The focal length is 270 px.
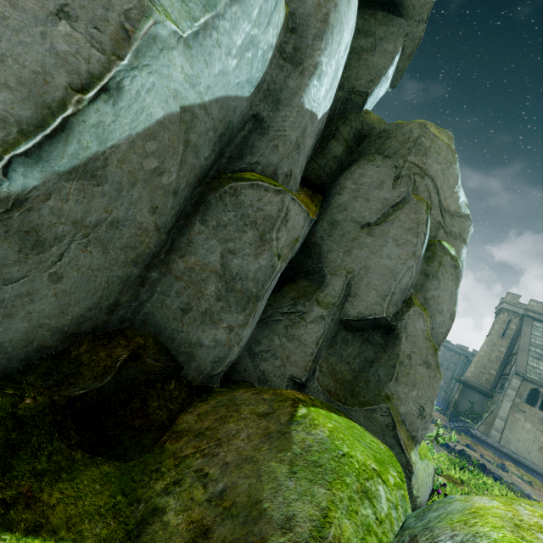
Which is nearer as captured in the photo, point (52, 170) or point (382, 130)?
point (52, 170)

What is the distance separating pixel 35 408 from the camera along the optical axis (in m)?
2.70

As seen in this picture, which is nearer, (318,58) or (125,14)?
(125,14)

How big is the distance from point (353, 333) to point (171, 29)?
5.69 metres

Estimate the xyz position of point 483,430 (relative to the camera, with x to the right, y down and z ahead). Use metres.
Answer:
(20.08, 15.09, 25.75)

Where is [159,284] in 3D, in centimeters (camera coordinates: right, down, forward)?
(-167, 19, 402)

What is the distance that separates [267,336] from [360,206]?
3.83m

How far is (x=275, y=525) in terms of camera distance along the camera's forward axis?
2.18 metres

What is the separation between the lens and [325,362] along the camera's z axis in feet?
18.4

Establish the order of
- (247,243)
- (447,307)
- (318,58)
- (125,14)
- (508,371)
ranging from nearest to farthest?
(125,14) < (247,243) < (318,58) < (447,307) < (508,371)

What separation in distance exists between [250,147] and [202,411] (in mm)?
4204

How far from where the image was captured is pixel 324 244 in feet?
21.2

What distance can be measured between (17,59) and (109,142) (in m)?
0.74

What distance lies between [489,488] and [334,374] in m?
9.38

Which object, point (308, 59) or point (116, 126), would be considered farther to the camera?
point (308, 59)

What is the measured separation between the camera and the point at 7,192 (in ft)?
6.92

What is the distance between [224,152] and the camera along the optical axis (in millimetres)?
4434

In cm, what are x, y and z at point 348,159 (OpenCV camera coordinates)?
(228, -331, 806)

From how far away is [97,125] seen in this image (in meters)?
2.37

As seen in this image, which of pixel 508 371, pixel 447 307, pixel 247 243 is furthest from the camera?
pixel 508 371

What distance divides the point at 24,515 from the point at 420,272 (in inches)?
269

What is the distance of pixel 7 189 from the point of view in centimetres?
210

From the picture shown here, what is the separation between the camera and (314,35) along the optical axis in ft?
15.2
